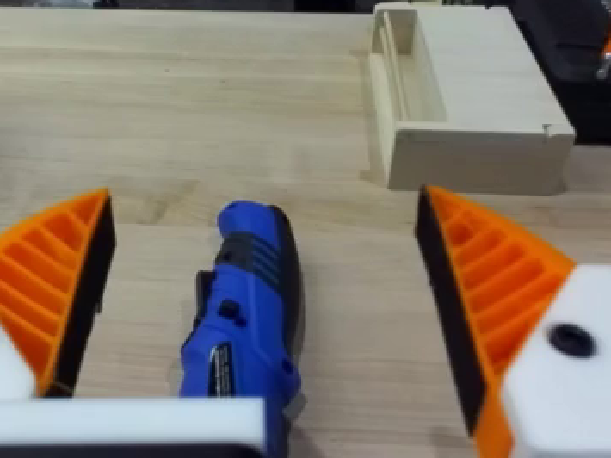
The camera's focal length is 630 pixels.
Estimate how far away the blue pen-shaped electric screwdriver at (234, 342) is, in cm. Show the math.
Actual size ≈ 4.9 cm
Edges: (186, 341), (290, 344)
Size in the image = √((290 - 186)² + (344 - 341)²) = 104 px
Depth = focal length × actual size / size in the image = 630 × 4.9 / 104 = 29.7 cm
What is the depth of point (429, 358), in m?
0.328
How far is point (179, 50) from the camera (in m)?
0.584
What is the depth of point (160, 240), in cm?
39.6
